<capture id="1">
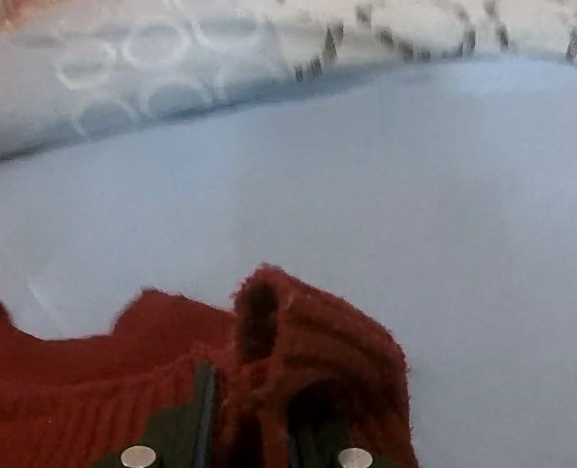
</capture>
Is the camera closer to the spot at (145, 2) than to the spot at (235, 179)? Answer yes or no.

No.

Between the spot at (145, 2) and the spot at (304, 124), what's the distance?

Around 37.7 centimetres.

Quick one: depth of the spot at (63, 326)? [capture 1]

Around 28.2 centimetres.

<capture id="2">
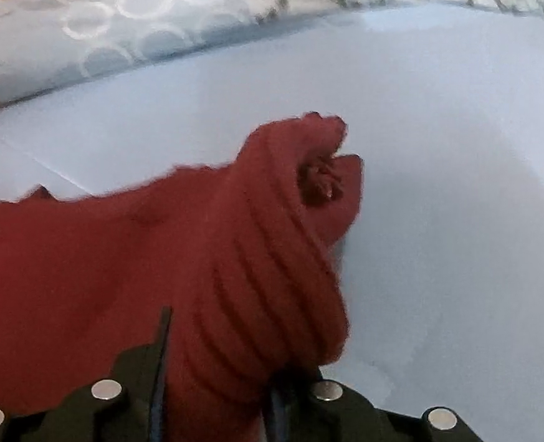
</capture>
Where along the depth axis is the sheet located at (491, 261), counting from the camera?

Around 24.6 centimetres.

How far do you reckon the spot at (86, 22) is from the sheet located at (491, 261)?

Around 65.0 centimetres.

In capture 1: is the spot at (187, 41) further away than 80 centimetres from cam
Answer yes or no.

No.

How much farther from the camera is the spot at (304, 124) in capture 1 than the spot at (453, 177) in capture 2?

17.6 centimetres.

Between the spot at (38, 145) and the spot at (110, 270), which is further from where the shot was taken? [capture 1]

The spot at (38, 145).

